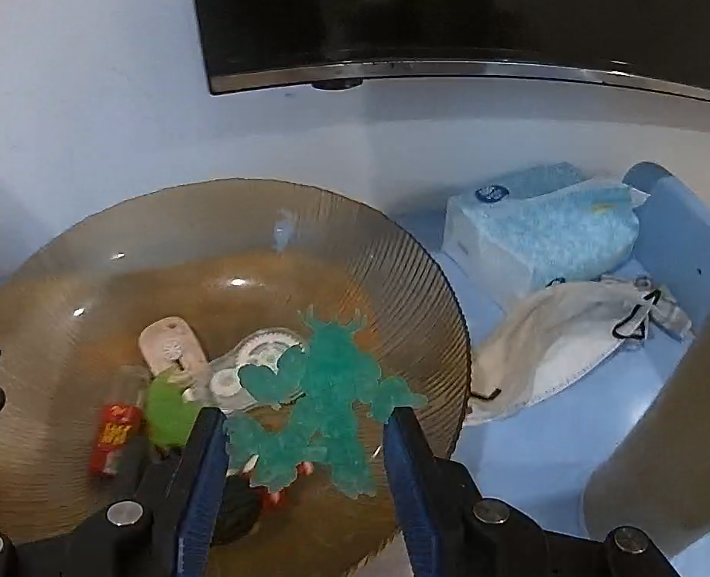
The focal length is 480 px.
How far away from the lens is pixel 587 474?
22.9 cm

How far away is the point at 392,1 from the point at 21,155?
0.292 meters

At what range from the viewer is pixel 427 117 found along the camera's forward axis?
0.347 metres

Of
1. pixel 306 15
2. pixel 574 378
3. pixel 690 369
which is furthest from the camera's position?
pixel 574 378

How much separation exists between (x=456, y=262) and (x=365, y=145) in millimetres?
112

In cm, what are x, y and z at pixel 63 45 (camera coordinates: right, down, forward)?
(-19.3, -16.9, 24.9)

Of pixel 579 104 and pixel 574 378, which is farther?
pixel 579 104

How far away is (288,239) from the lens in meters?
0.309

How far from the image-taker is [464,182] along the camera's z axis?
39.3 centimetres

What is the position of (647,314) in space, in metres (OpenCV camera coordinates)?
(0.207, 0.017, 0.290)

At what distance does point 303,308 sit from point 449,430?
0.479ft

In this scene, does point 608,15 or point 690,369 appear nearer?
point 690,369

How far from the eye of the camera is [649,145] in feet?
1.295

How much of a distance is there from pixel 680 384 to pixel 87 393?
0.311 meters

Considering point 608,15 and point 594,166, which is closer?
point 608,15

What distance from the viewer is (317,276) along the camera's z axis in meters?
0.307

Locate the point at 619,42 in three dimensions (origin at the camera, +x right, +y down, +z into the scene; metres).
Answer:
(0.157, -0.140, 0.218)

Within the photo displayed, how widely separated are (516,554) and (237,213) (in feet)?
0.915

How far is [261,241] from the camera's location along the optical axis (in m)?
0.311

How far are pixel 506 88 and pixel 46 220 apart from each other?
15.27 inches

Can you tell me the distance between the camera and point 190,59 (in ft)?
0.925

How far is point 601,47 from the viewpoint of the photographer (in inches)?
8.63

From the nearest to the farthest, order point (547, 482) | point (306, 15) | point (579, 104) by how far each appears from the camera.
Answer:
point (306, 15), point (547, 482), point (579, 104)
